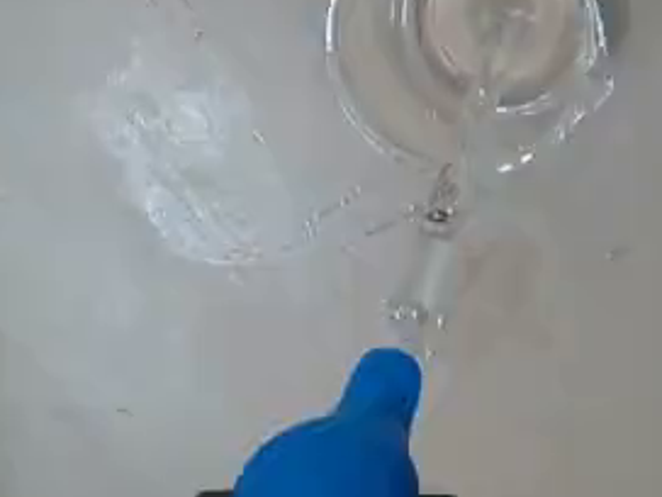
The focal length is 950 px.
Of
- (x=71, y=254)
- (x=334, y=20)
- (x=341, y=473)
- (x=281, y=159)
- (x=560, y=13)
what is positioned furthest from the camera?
(x=71, y=254)

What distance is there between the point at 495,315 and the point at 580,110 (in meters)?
0.107

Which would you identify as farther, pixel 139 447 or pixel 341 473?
pixel 139 447

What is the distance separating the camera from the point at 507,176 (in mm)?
431

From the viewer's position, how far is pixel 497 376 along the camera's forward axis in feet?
1.521

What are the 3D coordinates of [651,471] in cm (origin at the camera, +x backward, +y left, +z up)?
(-45.6, -15.7, -10.9)

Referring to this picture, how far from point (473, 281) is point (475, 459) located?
0.096 m

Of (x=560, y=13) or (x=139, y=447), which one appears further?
(x=139, y=447)

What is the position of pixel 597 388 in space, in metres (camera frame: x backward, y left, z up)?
(-0.451, -0.129, -0.067)

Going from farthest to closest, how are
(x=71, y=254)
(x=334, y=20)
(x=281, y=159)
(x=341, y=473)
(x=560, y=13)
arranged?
(x=71, y=254) → (x=281, y=159) → (x=334, y=20) → (x=560, y=13) → (x=341, y=473)

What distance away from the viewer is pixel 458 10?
413mm

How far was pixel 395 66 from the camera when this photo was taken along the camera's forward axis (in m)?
0.430

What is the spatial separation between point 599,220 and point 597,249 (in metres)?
0.014

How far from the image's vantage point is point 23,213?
1.676 ft

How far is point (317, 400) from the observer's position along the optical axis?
0.496 m

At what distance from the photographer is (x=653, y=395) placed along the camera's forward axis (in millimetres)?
444

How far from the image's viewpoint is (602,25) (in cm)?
39.9

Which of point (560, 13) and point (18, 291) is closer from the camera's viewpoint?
point (560, 13)

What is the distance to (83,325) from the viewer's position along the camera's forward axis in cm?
52.2

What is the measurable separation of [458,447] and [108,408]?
196 mm

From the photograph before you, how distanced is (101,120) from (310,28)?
4.79 inches

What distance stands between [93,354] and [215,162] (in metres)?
0.136

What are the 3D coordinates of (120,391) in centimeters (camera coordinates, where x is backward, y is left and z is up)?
(-52.8, 11.5, -7.8)
